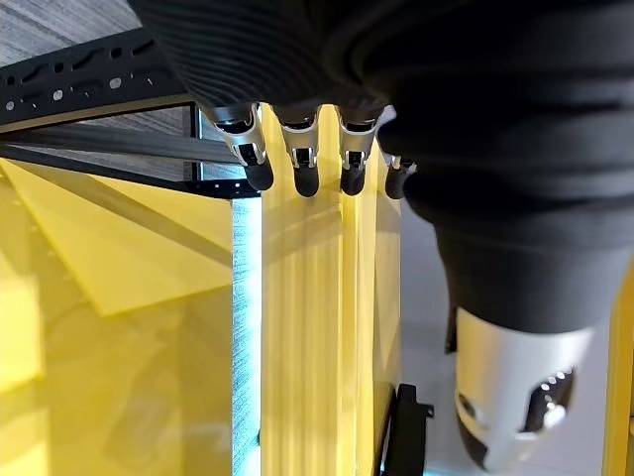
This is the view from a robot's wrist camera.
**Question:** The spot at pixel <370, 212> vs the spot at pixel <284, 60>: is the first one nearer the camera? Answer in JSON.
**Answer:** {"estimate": false}

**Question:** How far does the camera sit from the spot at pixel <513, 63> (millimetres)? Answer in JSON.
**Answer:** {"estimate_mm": 42}

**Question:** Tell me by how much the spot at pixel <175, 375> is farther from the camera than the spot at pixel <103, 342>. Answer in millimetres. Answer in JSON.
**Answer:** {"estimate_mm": 109}

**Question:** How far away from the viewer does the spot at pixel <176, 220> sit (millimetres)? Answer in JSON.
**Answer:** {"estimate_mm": 543}

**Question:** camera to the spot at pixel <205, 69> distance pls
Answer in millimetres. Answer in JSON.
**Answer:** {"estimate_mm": 72}

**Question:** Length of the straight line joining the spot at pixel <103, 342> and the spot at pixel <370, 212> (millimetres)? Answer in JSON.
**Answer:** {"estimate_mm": 398}

